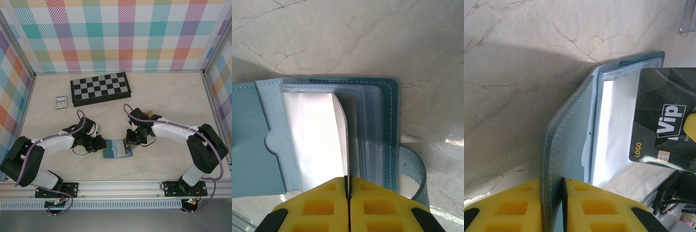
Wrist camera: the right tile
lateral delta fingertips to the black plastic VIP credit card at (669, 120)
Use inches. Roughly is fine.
4 inches right
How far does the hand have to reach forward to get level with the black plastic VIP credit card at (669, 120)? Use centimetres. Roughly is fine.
6 centimetres
